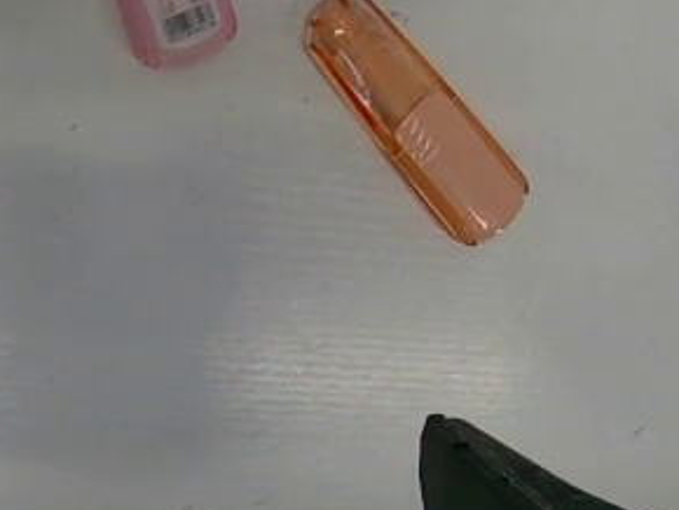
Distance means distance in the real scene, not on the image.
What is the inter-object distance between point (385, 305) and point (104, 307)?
0.09 meters

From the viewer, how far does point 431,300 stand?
11.56 inches

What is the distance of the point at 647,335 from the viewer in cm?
33.2

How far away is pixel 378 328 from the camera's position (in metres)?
0.29

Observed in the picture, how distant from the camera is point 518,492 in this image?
10.8cm

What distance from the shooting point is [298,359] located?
280 millimetres

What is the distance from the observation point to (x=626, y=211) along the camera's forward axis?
12.33 inches

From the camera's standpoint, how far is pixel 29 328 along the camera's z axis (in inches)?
9.62

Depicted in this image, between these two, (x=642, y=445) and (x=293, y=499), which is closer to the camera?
(x=293, y=499)

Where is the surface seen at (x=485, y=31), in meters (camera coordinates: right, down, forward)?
(0.040, -0.063, 0.275)

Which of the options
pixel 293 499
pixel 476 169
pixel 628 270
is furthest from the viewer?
pixel 628 270

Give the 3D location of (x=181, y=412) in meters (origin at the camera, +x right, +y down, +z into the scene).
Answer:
(-0.047, 0.047, 0.270)

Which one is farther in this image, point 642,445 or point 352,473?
point 642,445

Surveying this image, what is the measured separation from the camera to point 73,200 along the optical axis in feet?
0.79

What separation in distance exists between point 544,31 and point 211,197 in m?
0.11

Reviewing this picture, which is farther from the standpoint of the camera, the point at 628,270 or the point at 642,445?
the point at 642,445

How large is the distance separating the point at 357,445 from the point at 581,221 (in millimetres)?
101

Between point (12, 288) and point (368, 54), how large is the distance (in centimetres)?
11.4

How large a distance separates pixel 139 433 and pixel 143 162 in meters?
0.08

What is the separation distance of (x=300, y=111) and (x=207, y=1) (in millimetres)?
43

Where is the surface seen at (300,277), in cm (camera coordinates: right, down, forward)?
(-1.2, 0.7, 27.3)

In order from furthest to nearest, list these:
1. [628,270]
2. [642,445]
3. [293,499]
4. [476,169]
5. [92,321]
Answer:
[642,445] > [628,270] > [293,499] > [476,169] > [92,321]

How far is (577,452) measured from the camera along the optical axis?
0.34 metres
